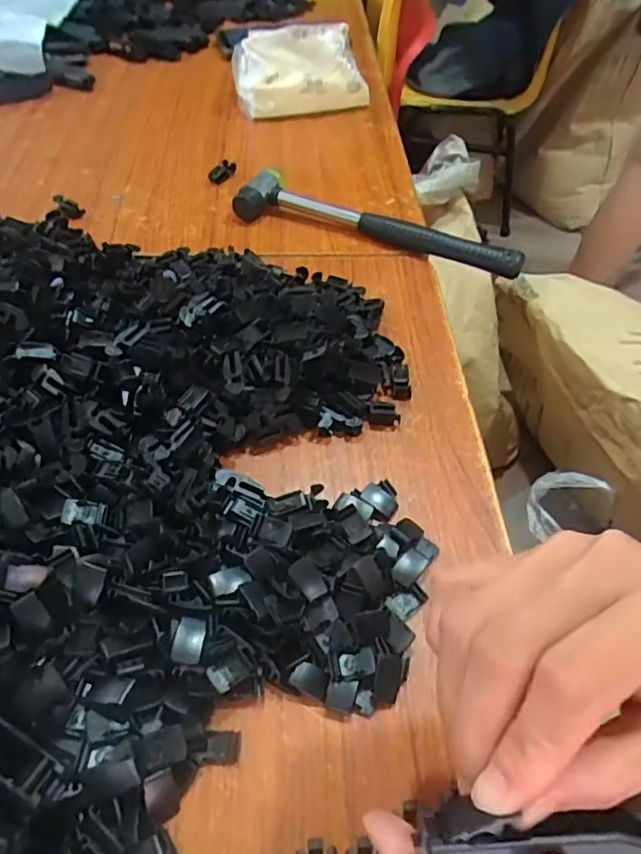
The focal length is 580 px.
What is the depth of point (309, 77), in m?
0.599
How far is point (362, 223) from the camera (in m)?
0.471
